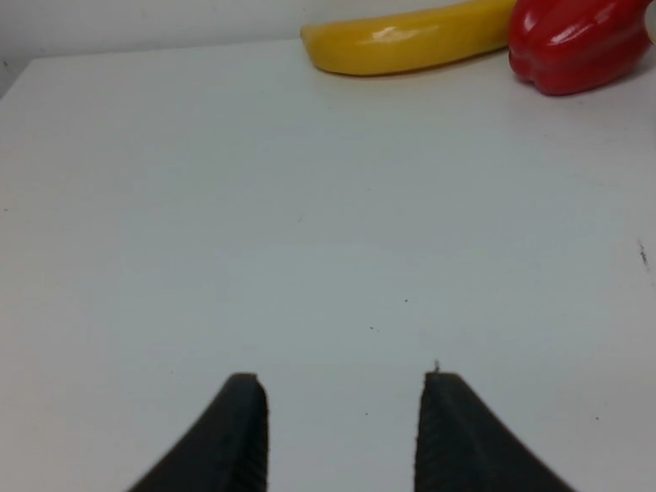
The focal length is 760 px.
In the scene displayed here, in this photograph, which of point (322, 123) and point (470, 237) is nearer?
point (470, 237)

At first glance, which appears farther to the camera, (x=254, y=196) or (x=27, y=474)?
(x=254, y=196)

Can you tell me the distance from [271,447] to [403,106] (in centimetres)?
25.1

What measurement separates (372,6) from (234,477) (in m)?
0.498

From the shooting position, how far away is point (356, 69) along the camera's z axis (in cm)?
49.5

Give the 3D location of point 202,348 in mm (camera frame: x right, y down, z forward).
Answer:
(-54, 44, 331)

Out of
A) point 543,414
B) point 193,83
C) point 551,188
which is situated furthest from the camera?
point 193,83

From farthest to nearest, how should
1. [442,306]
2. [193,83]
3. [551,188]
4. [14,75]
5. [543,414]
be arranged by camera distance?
[14,75]
[193,83]
[551,188]
[442,306]
[543,414]

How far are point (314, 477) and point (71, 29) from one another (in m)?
0.414

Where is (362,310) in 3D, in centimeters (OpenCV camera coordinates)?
(1.5, 2.9, 33.8)

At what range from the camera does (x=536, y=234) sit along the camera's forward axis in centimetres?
36.3

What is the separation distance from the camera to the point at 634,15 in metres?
0.426

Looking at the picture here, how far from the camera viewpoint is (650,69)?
470 mm

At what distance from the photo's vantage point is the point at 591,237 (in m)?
0.357

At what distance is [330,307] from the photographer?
0.342m

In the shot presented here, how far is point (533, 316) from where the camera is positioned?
12.74 inches

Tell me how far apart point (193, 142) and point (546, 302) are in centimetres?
23.7

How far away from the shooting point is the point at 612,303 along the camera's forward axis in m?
0.324

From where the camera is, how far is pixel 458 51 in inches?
19.27

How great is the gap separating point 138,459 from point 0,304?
0.126 metres

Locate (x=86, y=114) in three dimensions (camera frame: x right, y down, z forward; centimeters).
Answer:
(-16.0, -8.7, 50.7)

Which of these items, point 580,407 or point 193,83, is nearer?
point 580,407

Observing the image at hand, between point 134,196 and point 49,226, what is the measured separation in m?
0.047
